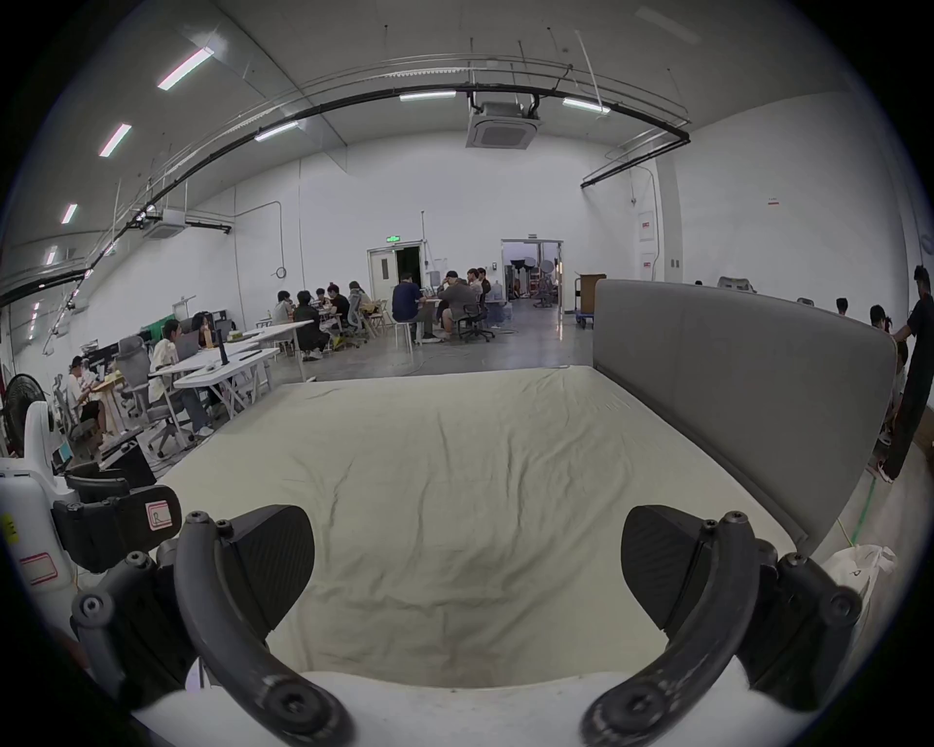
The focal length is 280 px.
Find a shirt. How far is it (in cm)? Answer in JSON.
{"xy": [406, 294], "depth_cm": 404.8}
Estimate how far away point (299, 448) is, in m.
0.868
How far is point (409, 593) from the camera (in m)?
0.394
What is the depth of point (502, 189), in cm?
617.3
